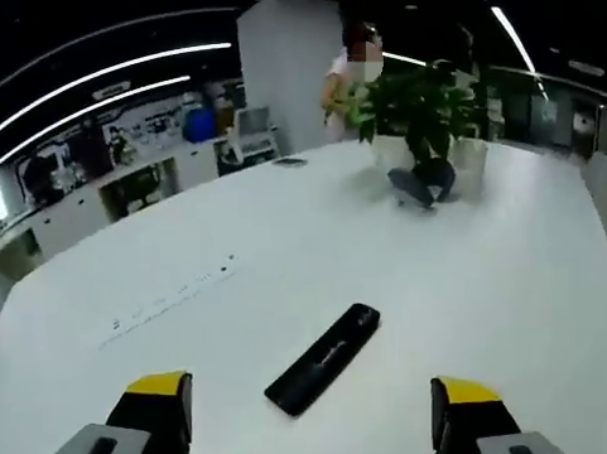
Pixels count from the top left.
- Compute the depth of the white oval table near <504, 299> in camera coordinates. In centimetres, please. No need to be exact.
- That's 27cm.
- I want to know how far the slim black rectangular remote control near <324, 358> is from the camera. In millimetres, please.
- It's 235mm away.
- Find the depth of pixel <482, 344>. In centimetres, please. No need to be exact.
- Maybe 22cm.
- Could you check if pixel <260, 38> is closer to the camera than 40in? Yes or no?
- no
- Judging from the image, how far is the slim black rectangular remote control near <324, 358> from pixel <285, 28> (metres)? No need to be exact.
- It comes to 2.77m.
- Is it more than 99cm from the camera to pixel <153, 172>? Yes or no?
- yes
